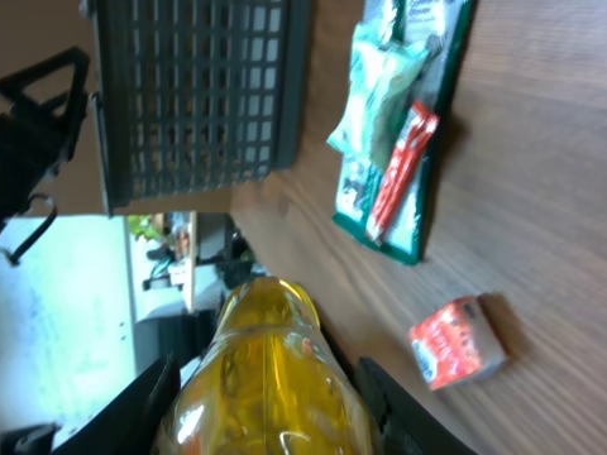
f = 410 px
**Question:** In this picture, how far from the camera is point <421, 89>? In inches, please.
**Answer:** 13.8 inches

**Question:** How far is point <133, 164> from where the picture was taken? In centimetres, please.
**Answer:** 50.7 centimetres

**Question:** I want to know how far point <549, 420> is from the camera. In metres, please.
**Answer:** 0.290 metres

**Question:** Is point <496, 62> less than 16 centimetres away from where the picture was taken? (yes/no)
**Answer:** No

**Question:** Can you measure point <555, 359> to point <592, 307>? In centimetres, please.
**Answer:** 4.6 centimetres

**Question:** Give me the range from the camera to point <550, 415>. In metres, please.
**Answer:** 0.289 metres

